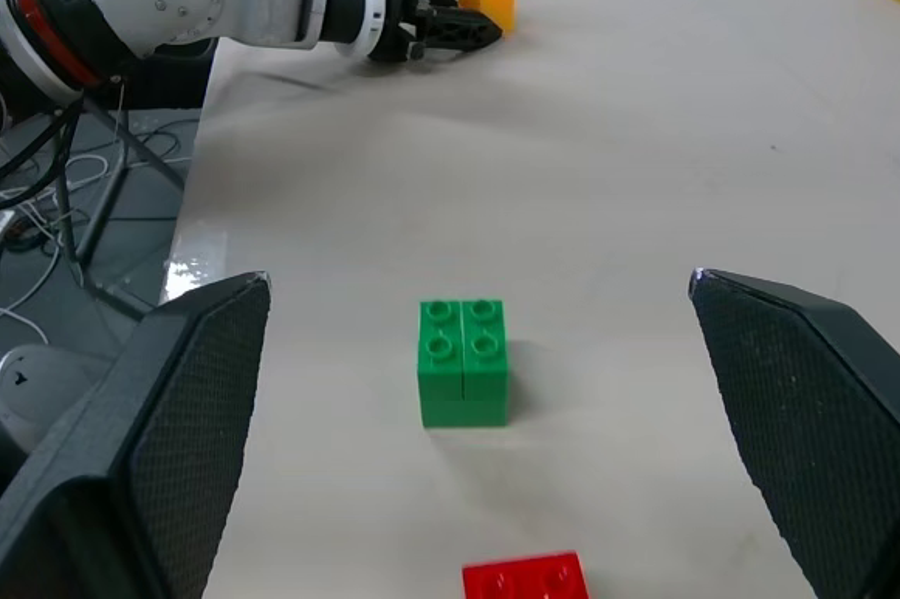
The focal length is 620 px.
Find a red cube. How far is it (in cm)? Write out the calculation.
Pixel: (559, 567)
Opposite edges: (463, 575), (583, 575)
Apparent size = 583 - 463 = 120 px
True size ≈ 2.9 cm
Distance = focal length · true size / apparent size = 620 · 2.9 / 120 = 15.0 cm
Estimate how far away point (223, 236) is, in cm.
30.7
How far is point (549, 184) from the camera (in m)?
0.319
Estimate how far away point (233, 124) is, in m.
0.385
